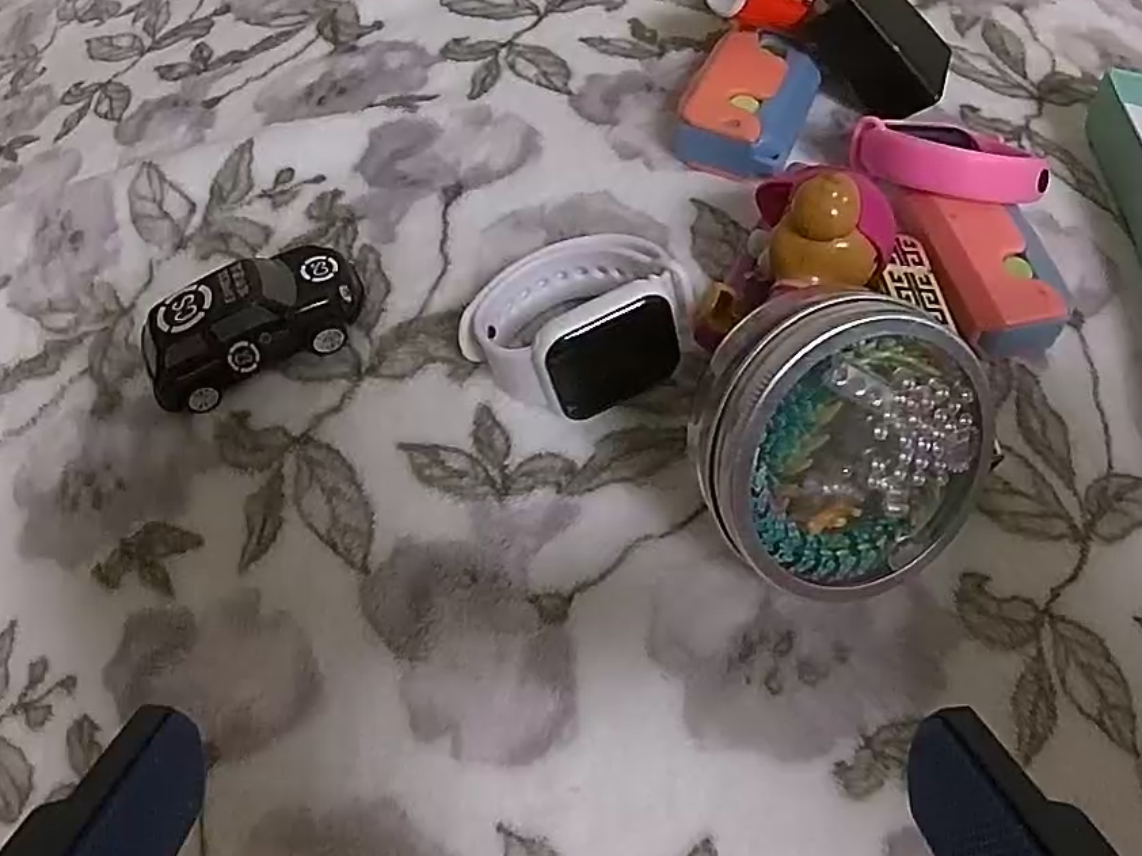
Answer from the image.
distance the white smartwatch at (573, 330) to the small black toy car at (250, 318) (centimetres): 9.6
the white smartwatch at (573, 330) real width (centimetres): 6.0
